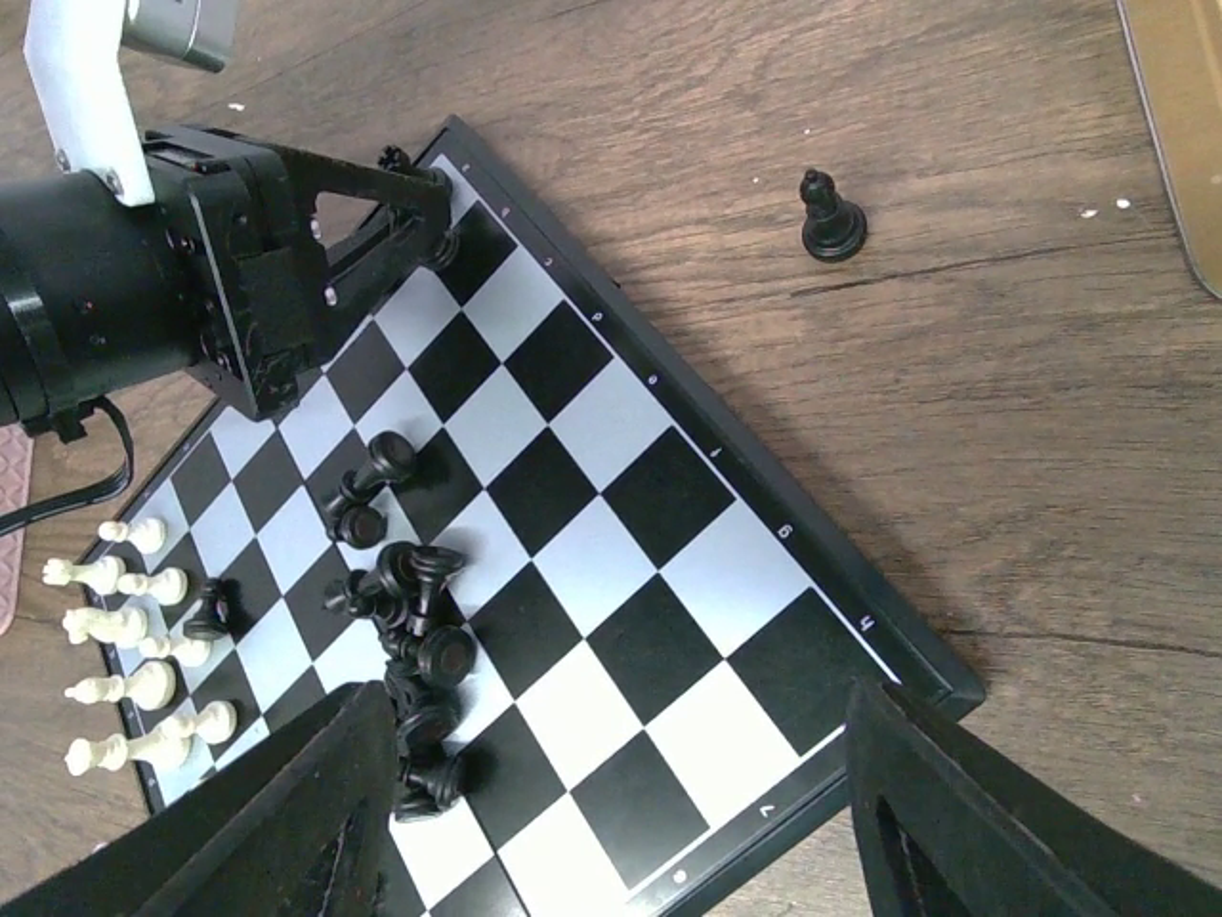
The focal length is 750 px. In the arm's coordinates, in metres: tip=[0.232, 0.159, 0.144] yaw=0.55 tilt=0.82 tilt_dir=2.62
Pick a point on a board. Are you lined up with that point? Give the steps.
Board: at (676, 621)
Spot straight below the gripper: (821, 692)
Offset right in the picture ~ -0.040 m
Offset up in the picture ~ 0.019 m
Picture right, in the arm's axes = (cos(yaw), sin(yaw)) = (cos(0.55), sin(0.55)) = (0.853, 0.523)
Picture up, in the arm's axes = (-sin(yaw), cos(yaw)) = (-0.523, 0.853)
Move = offset right * picture right + offset up * picture up = -0.040 * (0.853, 0.523) + 0.019 * (-0.523, 0.853) = (-0.044, -0.005) m
New position = tip + move = (0.232, 0.159) + (-0.044, -0.005) = (0.188, 0.154) m
Length of the move = sqrt((-0.044)**2 + (-0.005)**2) = 0.044 m
Lined up (within 0.02 m)? 0.044 >= 0.02, so no
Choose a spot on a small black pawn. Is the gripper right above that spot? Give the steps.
Small black pawn: at (833, 230)
Spot straight below the gripper: (821, 692)
Offset right in the picture ~ 0.013 m
Offset up in the picture ~ 0.132 m
Picture right, in the arm's axes = (cos(yaw), sin(yaw)) = (cos(0.55), sin(0.55)) = (0.853, 0.523)
Picture up, in the arm's axes = (-sin(yaw), cos(yaw)) = (-0.523, 0.853)
Move = offset right * picture right + offset up * picture up = 0.013 * (0.853, 0.523) + 0.132 * (-0.523, 0.853) = (-0.058, 0.119) m
New position = tip + move = (0.232, 0.159) + (-0.058, 0.119) = (0.174, 0.278) m
Length of the move = sqrt((-0.058)**2 + 0.119**2) = 0.132 m
Lined up (within 0.02 m)? 0.132 >= 0.02, so no
